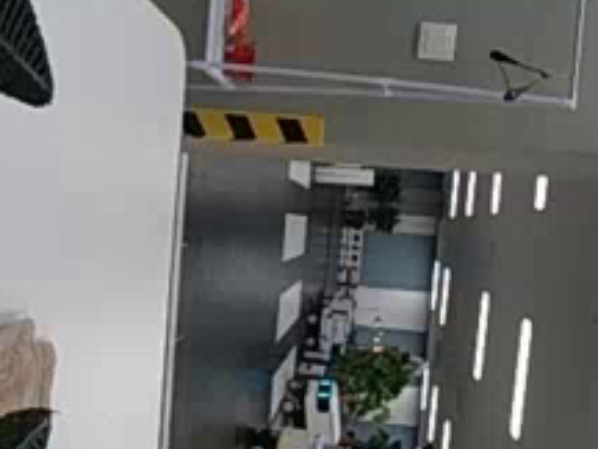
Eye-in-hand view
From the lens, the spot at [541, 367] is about 5.73 metres away.
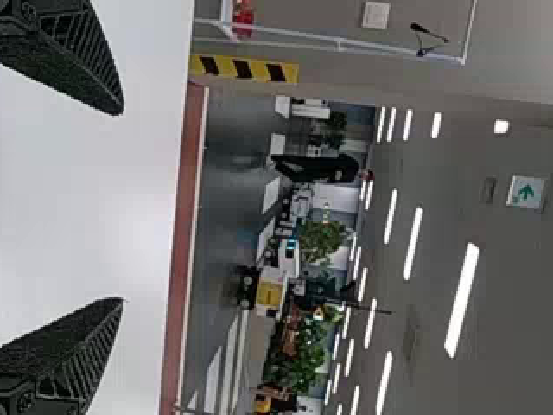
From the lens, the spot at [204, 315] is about 4.14 metres away.
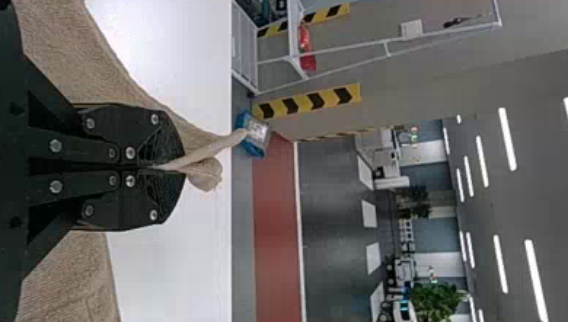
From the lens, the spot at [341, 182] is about 5.00 metres away.
